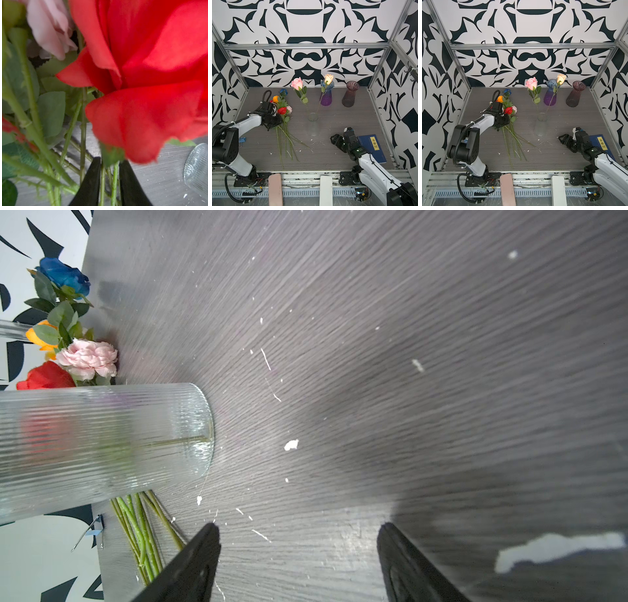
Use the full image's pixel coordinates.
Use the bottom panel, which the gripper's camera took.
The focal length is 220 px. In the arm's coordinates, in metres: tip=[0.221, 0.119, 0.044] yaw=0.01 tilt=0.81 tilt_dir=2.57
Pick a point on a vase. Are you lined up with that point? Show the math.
Vase: at (85, 444)
Going straight down, the gripper lands at: (339, 504)
Offset right in the picture ~ -0.131 m
Offset up in the picture ~ 0.027 m
Picture right, in the arm's axes = (cos(yaw), sin(yaw)) = (cos(0.01), sin(0.01)) = (1.000, 0.010)
Picture up, in the arm's axes = (-sin(yaw), cos(yaw)) = (-0.010, 1.000)
Move = offset right * picture right + offset up * picture up = -0.131 * (1.000, 0.010) + 0.027 * (-0.010, 1.000) = (-0.131, 0.026) m
Target = tip + move = (0.221, 0.119) + (-0.131, 0.026) = (0.090, 0.145) m
Length of the move = sqrt((-0.131)**2 + 0.026**2) = 0.134 m
Lined up (within 0.02 m)? 0.134 >= 0.02, so no
